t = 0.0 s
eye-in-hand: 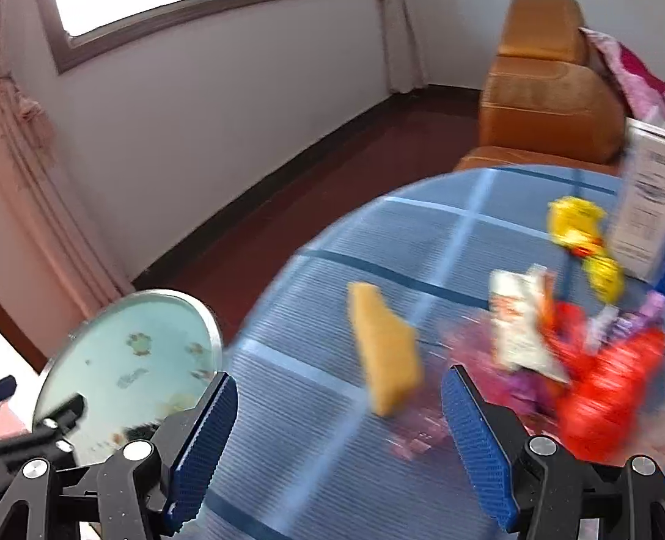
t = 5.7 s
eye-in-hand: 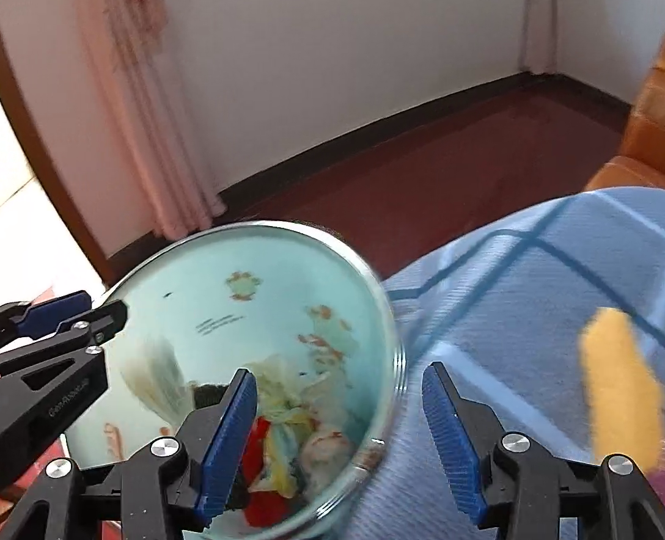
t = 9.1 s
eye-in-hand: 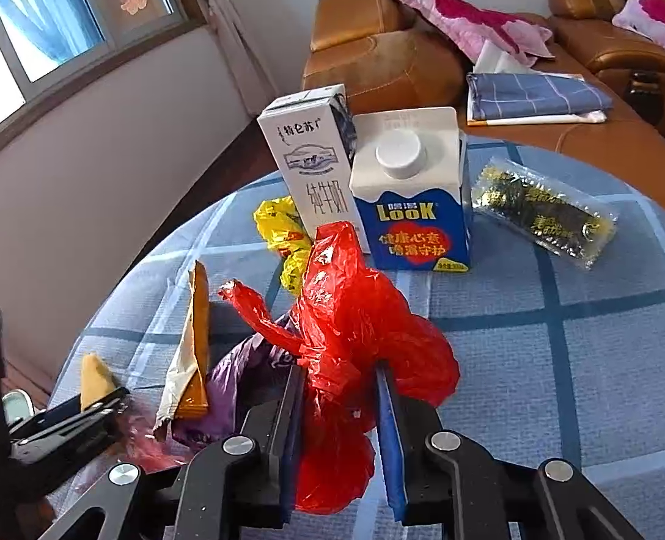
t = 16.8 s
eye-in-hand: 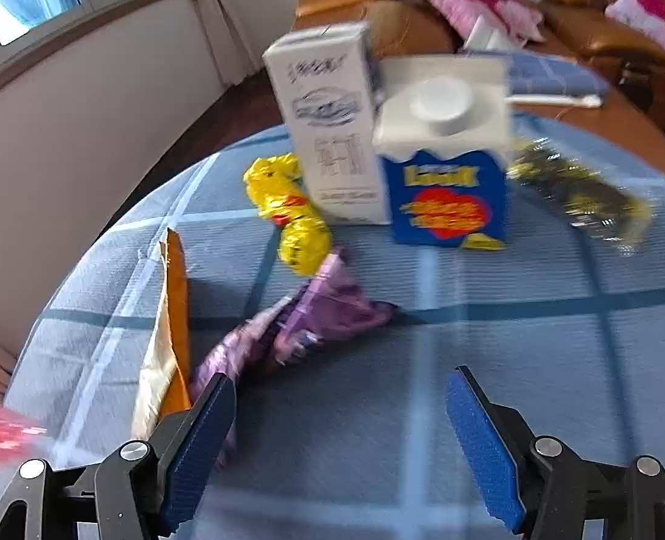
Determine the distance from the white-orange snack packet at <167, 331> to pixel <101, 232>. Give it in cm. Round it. approx. 148 centimeters
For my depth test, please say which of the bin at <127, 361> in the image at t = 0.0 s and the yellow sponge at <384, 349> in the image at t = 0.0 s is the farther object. the bin
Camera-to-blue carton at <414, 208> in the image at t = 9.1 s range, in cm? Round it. approx. 24 centimeters
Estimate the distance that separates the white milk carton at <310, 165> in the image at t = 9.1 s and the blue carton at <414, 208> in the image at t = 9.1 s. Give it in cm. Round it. approx. 8 centimeters
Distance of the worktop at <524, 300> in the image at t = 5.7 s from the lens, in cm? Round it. approx. 19 centimeters
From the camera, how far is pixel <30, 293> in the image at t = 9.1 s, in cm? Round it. approx. 101 centimeters
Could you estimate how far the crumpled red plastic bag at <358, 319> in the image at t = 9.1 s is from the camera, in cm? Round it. approx. 12 centimeters
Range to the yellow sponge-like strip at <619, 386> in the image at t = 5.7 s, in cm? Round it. approx. 13 centimeters
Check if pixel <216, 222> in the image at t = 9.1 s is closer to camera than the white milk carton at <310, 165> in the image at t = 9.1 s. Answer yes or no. no
